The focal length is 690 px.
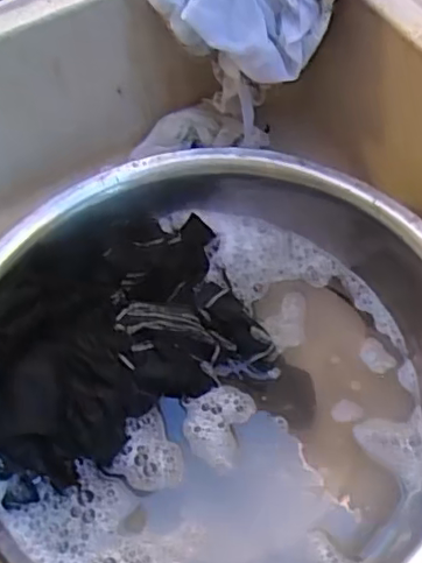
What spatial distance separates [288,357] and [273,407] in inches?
1.75

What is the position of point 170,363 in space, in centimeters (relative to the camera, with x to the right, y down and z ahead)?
(-3.3, 6.6, 55.7)

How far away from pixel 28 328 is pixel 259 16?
0.32m

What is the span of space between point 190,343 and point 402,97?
27.1 centimetres

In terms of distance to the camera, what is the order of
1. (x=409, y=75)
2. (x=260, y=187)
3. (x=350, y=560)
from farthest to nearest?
(x=260, y=187), (x=409, y=75), (x=350, y=560)

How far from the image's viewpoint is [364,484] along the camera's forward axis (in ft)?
1.72

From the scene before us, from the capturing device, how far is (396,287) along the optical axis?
61.6 centimetres

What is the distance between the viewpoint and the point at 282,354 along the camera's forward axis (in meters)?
0.58

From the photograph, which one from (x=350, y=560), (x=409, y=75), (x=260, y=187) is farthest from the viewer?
(x=260, y=187)

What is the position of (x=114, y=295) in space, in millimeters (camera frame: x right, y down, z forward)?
(-82, 12, 584)

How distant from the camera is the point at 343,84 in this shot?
2.103 ft

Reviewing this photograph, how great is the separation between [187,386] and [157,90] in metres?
0.31

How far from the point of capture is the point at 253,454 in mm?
537

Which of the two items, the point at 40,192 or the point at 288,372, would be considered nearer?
the point at 288,372

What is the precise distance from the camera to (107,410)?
519 mm

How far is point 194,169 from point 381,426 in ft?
0.90

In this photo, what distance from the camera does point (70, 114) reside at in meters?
0.66

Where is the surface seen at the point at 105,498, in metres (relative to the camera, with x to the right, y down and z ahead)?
(-0.080, 0.164, 0.520)

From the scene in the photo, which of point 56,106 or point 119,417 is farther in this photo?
point 56,106

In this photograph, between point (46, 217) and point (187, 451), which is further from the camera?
point (46, 217)

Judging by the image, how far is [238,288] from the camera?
61.4 cm

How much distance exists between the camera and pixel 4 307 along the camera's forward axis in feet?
1.78

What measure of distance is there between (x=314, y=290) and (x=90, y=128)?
0.28 metres
